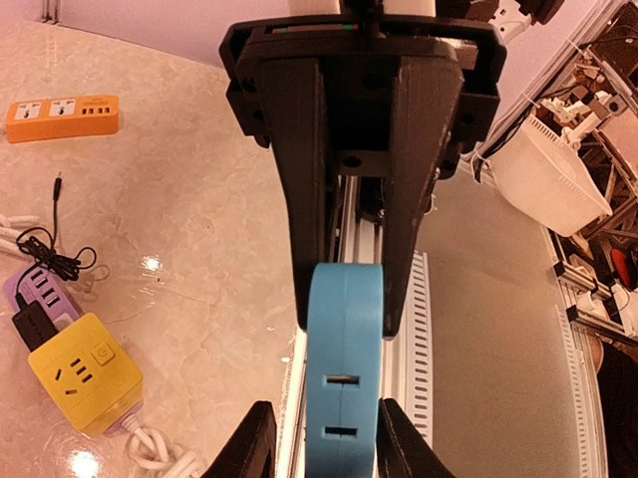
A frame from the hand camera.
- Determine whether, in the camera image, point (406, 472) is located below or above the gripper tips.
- Below
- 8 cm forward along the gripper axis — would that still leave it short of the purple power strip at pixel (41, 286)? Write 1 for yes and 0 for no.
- 1
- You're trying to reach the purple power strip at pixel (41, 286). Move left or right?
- Left
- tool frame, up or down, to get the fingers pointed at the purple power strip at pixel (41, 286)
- Down
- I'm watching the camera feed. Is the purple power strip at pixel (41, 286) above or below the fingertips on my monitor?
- Above
